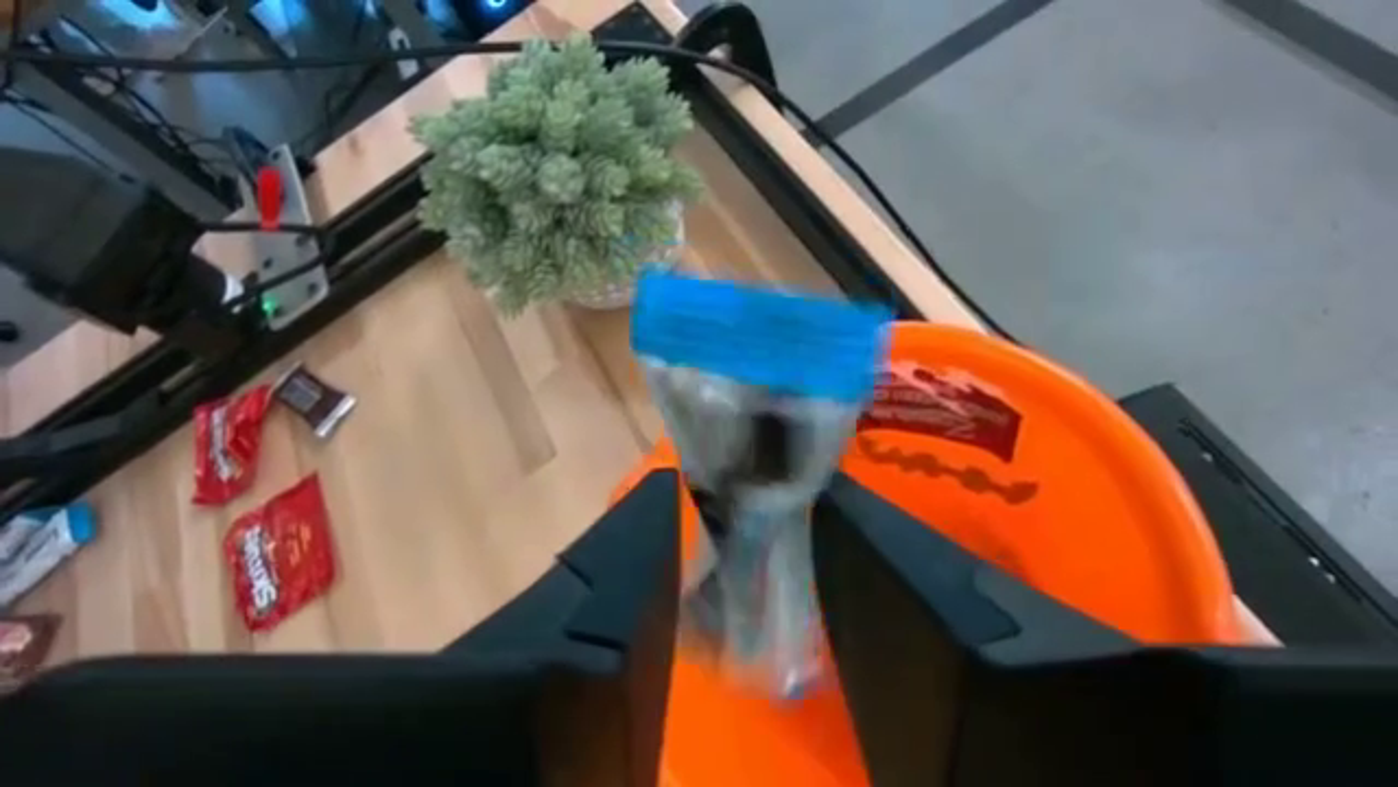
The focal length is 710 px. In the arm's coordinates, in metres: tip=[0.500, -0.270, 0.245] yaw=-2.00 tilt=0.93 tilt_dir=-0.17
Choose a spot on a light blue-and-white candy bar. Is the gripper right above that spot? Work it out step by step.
Light blue-and-white candy bar: pixel (750, 475)
Spot straight below the gripper: (763, 509)
Gap right in the image ≈ 0.002 m
Gap up in the image ≈ 0.000 m
Image right, in the arm's axes = (cos(yaw), sin(yaw)) = (cos(-2.00), sin(-2.00)) = (-0.416, -0.909)
Image up, in the arm's axes = (-sin(yaw), cos(yaw)) = (0.909, -0.416)
Move = gap right × image right + gap up × image up = 0.002 × (-0.416, -0.909) + 0.000 × (0.909, -0.416) = (-0.001, -0.002) m
New position = tip + move = (0.500, -0.270) + (-0.001, -0.002) = (0.499, -0.272) m
Distance to move = √((-0.001)² + (-0.002)²) = 0.002 m
Lined up (within 0.02 m)? 0.002 < 0.02, so yes
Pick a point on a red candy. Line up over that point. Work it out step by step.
Red candy: pixel (280, 554)
Spot straight below the gripper: (763, 509)
Gap right in the image ≈ -0.357 m
Gap up in the image ≈ 0.092 m, ignoring height (the point only appears below the landing spot because of the viewpoint)
Image right, in the arm's axes = (cos(yaw), sin(yaw)) = (cos(-2.00), sin(-2.00)) = (-0.416, -0.909)
Image up, in the arm's axes = (-sin(yaw), cos(yaw)) = (0.909, -0.416)
Move = gap right × image right + gap up × image up = -0.357 × (-0.416, -0.909) + 0.092 × (0.909, -0.416) = (0.232, 0.286) m
New position = tip + move = (0.500, -0.270) + (0.232, 0.286) = (0.732, 0.016) m
Distance to move = √(0.232² + 0.286²) = 0.368 m
Lined up to begin with (within 0.02 m)? 0.368 ≥ 0.02, so no
